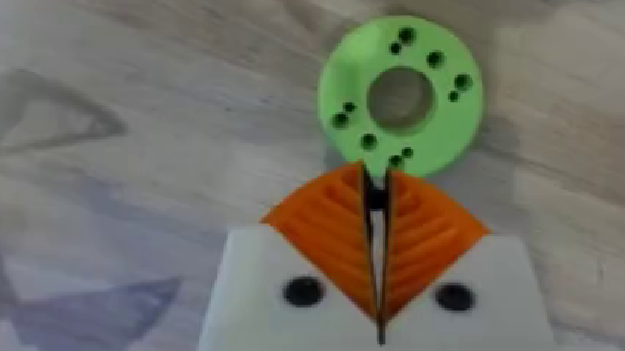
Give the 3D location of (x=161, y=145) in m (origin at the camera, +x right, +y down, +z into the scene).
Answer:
(-0.087, -0.018, 0.323)

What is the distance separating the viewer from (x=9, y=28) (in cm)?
30.4

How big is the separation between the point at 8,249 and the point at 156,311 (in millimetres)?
96

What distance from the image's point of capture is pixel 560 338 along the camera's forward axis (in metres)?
0.348

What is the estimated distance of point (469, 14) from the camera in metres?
0.284

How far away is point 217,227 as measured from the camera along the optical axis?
33.8 centimetres

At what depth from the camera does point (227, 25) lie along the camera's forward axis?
0.971 feet

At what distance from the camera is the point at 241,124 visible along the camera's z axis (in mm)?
315

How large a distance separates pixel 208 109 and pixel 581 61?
0.701ft

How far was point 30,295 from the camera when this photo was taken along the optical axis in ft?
1.189

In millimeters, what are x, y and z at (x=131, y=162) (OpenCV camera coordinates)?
(-104, -8, 327)

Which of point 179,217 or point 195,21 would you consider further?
point 179,217

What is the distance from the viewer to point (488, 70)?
294mm

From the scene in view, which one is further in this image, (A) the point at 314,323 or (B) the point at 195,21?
(B) the point at 195,21

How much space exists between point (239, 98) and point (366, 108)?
0.074 m

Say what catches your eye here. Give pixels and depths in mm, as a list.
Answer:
- flat green disc (400, 98): 299 mm

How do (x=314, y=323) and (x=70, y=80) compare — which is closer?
(x=314, y=323)

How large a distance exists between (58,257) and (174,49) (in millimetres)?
151
